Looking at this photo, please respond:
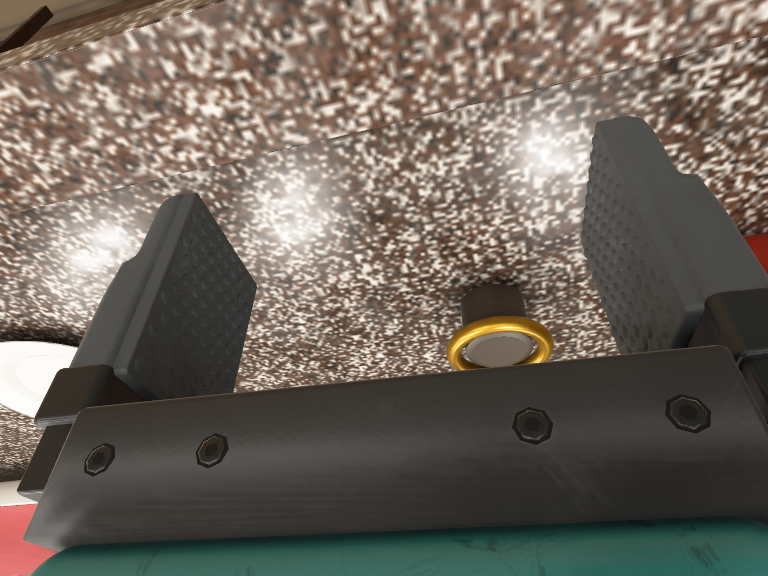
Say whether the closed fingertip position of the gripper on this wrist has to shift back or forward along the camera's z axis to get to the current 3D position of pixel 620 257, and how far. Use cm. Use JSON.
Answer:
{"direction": "back", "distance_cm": 2.9}

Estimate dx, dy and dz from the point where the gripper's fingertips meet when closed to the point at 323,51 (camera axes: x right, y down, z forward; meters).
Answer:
(-0.040, -0.124, 0.166)

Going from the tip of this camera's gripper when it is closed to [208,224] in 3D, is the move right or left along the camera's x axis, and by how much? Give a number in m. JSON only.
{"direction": "left", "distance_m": 0.049}

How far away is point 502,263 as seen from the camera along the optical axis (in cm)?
49.2

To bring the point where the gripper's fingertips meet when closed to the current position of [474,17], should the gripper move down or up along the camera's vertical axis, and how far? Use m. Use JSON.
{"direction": "up", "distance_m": 0.135}

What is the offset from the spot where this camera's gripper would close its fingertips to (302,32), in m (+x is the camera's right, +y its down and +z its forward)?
(-0.051, -0.131, 0.158)

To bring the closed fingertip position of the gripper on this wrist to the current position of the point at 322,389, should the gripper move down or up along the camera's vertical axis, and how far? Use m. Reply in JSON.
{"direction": "down", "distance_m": 0.033}

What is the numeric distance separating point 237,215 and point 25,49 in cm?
18.4

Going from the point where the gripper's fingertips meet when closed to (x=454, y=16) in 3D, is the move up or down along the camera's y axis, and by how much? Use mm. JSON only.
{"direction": "up", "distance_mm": 136}

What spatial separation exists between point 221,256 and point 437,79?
230 millimetres

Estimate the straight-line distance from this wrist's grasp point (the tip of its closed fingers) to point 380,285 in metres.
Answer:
0.390

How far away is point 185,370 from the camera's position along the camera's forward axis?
0.109 meters

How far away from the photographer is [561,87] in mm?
349

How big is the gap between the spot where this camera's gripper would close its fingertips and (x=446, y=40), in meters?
0.208

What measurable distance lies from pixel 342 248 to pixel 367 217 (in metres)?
0.048

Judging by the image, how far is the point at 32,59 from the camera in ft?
0.993

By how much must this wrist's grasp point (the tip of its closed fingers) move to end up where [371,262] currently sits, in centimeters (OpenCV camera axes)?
(-1.6, -0.7, 36.2)

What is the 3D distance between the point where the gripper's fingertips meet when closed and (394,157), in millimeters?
280

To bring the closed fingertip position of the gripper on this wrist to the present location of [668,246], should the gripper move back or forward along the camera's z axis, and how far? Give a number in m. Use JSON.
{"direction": "back", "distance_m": 0.048}

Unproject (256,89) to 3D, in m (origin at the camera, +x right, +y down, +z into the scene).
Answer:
(-0.082, -0.127, 0.315)
